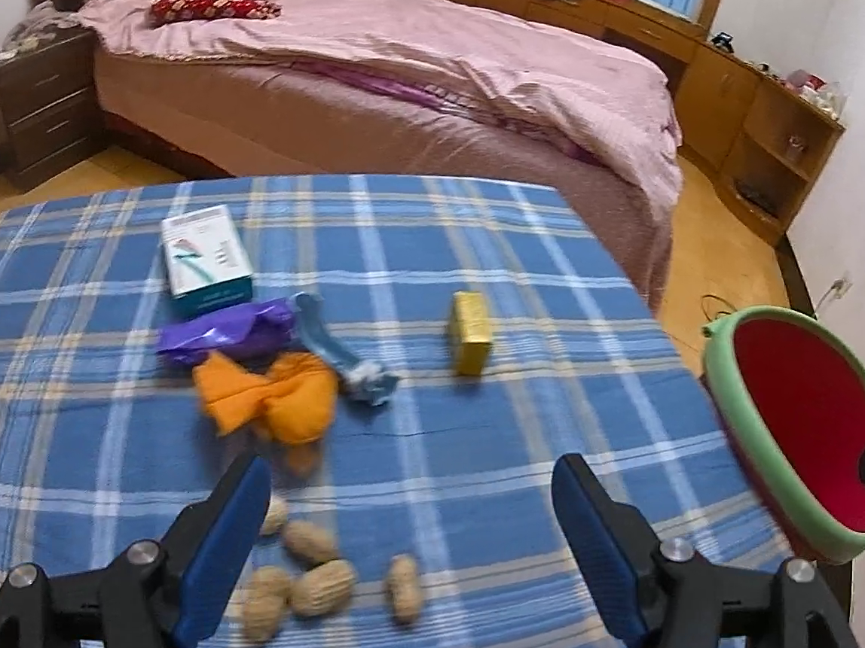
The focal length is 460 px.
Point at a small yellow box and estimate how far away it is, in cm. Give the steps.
Position in the image: (469, 327)
Endpoints: (470, 291), (470, 375)
Size in the image = 375 - 291 = 84 px
Real size ≈ 4.9 cm
Depth = focal length × real size / size in the image = 460 × 4.9 / 84 = 26.8 cm
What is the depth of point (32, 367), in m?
0.207
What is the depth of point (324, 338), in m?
0.249
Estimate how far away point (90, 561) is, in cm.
15.0
